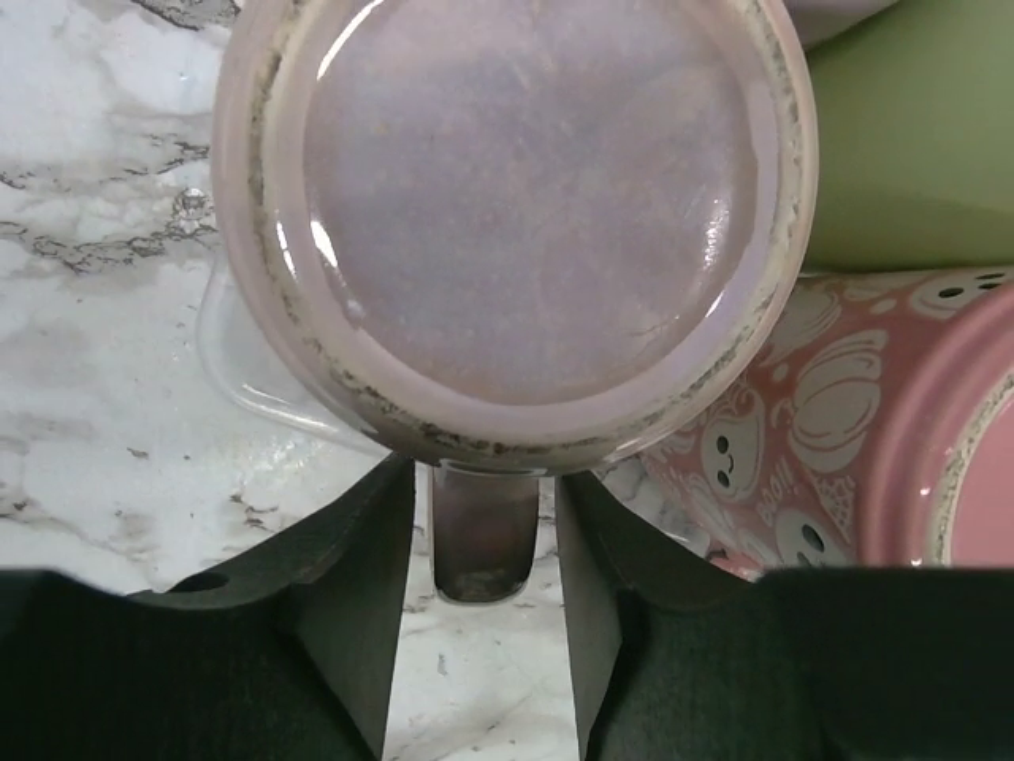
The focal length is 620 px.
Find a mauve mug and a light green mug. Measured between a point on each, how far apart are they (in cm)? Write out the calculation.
Mauve mug: pixel (515, 222), depth ~ 8.0 cm
Light green mug: pixel (913, 87), depth ~ 12.7 cm
Difference in the image plane ~ 9.2 cm
Depth difference = 12.7 - 8.0 = 4.7 cm
Straight-line distance = sqrt(difference in the image plane**2 + depth difference**2) = sqrt(9.2**2 + 4.7**2) = 10.3 cm
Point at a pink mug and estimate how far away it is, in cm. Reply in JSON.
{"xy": [857, 444], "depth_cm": 10.7}
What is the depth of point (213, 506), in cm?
20.6
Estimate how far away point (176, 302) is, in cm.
18.8
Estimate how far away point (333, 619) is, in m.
0.080
